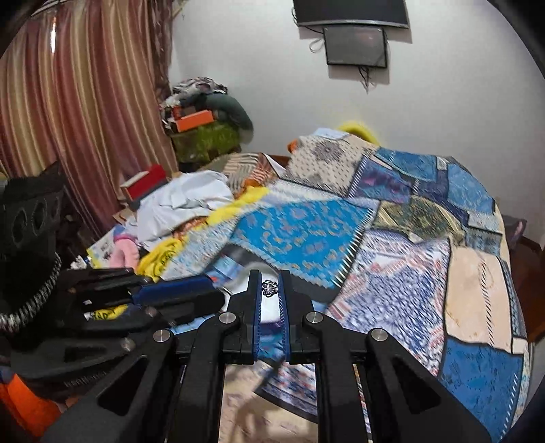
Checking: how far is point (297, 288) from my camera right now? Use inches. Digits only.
11.6
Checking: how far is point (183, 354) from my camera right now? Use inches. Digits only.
2.4
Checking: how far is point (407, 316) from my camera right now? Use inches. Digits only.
7.2
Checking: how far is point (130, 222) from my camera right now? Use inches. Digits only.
31.2
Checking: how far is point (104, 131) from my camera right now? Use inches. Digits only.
47.6
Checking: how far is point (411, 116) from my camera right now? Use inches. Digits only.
38.5
